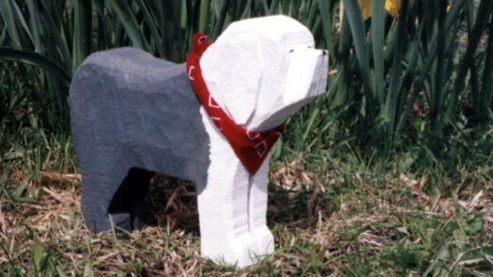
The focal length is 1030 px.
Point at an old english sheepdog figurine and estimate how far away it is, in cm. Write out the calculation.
Position in the image: (194, 127)
Edges: (83, 191), (325, 55)
Size in pixels = √((325 − 83)² + (191 − 55)²) = 278 px
Real size ≈ 32.0 cm
Depth = focal length × real size / size in pixels = 1030 × 32.0 / 278 = 118.6 cm
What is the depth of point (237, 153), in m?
1.16
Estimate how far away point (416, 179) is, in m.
1.44
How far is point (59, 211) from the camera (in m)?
1.36
